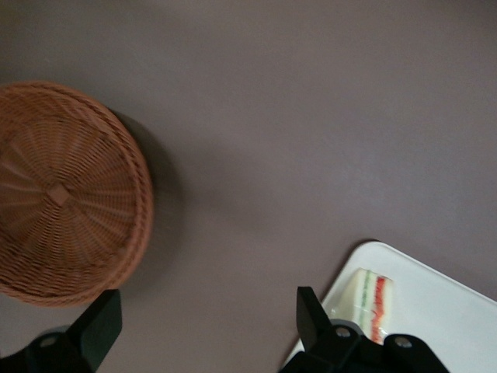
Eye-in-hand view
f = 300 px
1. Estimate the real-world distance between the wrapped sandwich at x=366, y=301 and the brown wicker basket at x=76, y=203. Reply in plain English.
That's roughly 421 mm.
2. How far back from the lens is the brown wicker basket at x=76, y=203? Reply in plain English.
Around 422 mm.
